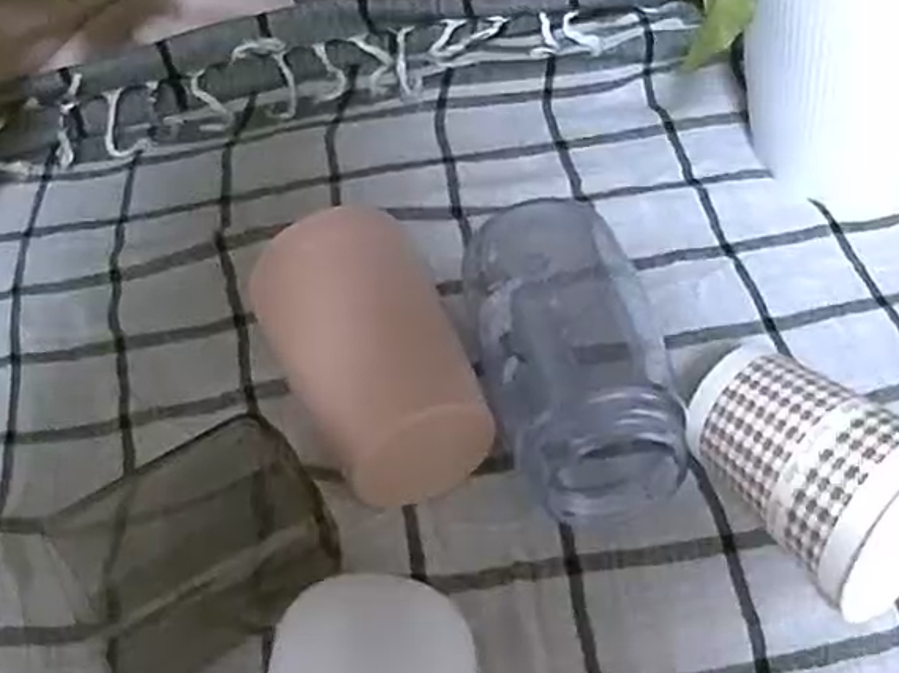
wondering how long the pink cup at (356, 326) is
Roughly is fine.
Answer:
Approximately 12 cm.
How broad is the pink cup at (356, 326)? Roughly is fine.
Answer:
Approximately 6 cm.
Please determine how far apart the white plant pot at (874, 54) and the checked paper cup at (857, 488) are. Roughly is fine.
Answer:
Approximately 21 cm.
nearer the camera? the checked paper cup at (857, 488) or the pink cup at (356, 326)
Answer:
The checked paper cup.
